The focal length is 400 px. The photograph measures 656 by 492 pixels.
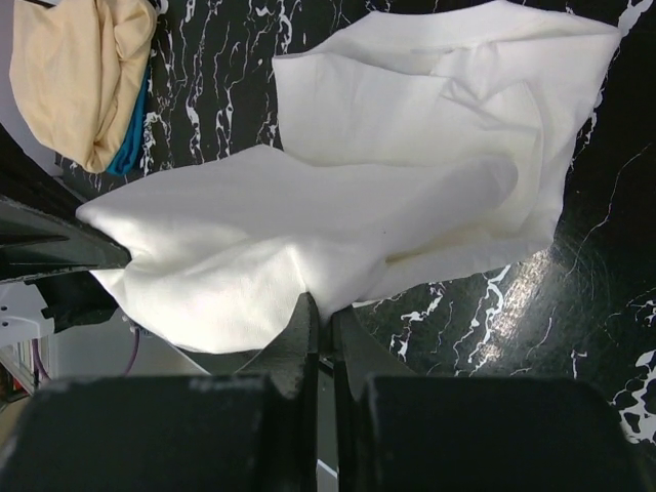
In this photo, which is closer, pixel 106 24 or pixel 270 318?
pixel 270 318

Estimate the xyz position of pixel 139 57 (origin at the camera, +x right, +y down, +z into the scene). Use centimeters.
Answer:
(-24.1, -24.2, 49.9)

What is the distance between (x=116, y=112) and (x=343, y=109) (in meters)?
0.35

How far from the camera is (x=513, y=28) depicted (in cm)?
29.1

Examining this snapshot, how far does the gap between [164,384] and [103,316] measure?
0.58 metres

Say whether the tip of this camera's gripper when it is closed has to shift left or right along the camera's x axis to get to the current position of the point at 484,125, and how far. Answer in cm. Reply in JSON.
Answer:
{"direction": "right", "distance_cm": 11.4}

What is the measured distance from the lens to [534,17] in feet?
0.93

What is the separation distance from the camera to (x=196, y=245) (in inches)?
8.33

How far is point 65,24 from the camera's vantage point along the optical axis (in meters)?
0.50

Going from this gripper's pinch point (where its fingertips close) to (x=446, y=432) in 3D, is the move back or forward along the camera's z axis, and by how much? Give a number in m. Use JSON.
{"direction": "back", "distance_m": 0.118}

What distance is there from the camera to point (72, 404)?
33mm

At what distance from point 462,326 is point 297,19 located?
0.34 meters

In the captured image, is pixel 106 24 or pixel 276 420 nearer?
pixel 276 420

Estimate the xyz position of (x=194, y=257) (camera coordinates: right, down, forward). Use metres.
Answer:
(-0.072, 0.004, 0.209)

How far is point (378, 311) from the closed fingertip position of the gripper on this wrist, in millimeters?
275

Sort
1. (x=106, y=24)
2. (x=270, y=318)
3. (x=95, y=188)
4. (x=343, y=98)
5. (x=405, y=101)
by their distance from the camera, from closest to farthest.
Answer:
1. (x=270, y=318)
2. (x=405, y=101)
3. (x=343, y=98)
4. (x=106, y=24)
5. (x=95, y=188)

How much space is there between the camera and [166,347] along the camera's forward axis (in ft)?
2.03

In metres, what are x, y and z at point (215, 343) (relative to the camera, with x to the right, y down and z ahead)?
(-0.053, 0.043, 0.182)

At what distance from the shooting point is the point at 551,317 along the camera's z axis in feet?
1.08

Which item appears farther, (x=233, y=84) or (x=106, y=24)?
(x=106, y=24)

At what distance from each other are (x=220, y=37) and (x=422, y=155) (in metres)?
0.28

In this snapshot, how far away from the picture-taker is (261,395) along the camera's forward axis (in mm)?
42

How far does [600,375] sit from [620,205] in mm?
137

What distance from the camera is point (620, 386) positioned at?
31.4 cm

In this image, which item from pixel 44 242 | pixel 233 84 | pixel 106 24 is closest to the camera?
pixel 44 242

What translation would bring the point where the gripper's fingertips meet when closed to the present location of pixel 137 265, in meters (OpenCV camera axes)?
(-0.108, -0.011, 0.077)

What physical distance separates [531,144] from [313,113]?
0.604 ft
